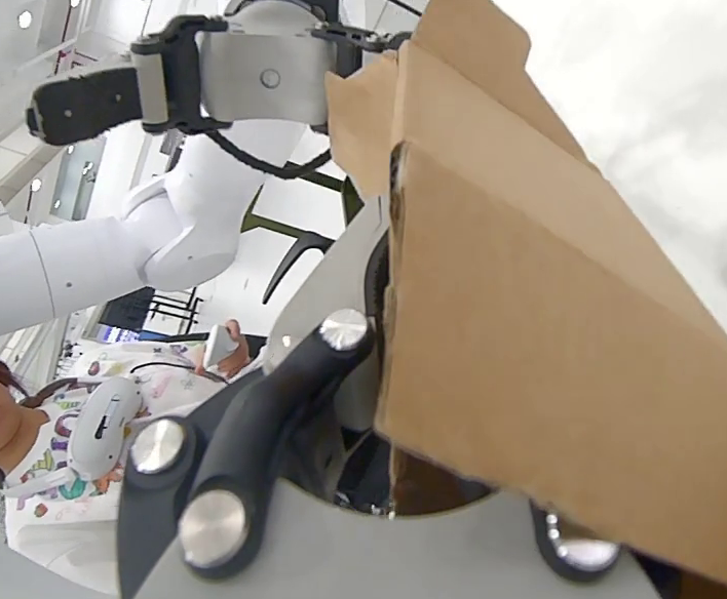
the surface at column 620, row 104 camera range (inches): 12
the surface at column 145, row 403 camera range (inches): 36
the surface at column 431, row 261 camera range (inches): 3
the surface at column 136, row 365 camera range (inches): 38
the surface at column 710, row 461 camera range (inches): 3
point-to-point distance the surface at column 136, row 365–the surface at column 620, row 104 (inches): 36
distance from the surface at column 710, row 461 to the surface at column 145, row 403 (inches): 38
